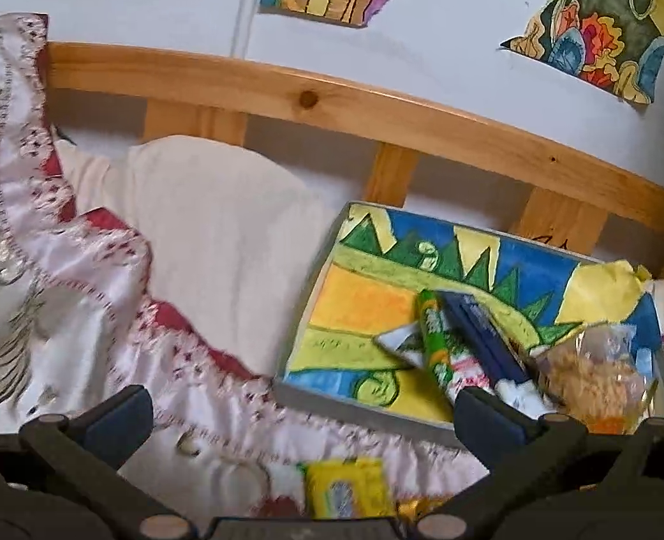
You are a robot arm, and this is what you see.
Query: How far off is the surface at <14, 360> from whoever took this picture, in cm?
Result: 23.7 centimetres
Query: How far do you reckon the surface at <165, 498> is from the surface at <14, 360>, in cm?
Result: 12.5 centimetres
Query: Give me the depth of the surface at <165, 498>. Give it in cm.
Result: 24.7 centimetres
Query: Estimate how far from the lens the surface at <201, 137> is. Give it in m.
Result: 0.484 metres
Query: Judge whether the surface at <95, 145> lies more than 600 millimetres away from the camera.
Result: no
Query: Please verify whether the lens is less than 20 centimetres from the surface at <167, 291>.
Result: no
